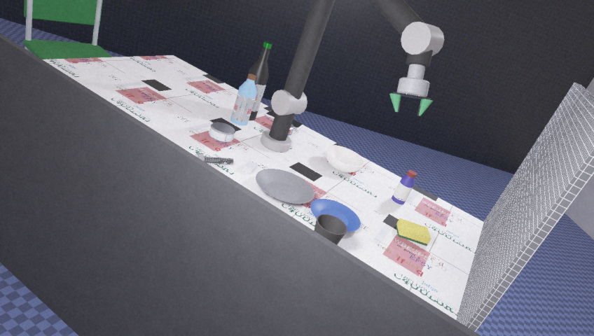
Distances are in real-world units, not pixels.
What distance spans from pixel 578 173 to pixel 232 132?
3.265ft

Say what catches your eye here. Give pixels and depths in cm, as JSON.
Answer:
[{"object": "plate", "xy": [284, 186], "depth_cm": 126.7}, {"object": "bottle", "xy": [244, 101], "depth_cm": 152.5}, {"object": "bowl", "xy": [344, 157], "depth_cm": 158.1}, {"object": "sponge", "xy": [412, 232], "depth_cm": 122.9}]

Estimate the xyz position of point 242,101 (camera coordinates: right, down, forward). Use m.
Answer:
(-0.198, -0.241, 1.525)

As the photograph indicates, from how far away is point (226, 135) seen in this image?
1387mm

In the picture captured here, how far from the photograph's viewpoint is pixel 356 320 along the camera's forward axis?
0.881m

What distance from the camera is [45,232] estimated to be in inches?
54.99

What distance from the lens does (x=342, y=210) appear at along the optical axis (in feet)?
4.089

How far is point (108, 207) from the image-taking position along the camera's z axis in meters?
1.195

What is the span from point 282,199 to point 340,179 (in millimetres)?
321

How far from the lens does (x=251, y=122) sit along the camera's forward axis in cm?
162.4

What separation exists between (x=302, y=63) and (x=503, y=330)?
189.7 centimetres

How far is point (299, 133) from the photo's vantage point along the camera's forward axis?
1695 mm

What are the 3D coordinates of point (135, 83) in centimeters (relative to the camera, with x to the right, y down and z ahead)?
(-61.1, -32.0, 158.5)

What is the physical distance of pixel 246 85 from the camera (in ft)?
4.959

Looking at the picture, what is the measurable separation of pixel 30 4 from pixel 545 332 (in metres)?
3.426

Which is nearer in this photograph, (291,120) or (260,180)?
(260,180)

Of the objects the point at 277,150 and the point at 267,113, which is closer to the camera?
the point at 277,150

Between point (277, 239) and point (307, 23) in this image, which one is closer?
point (277, 239)
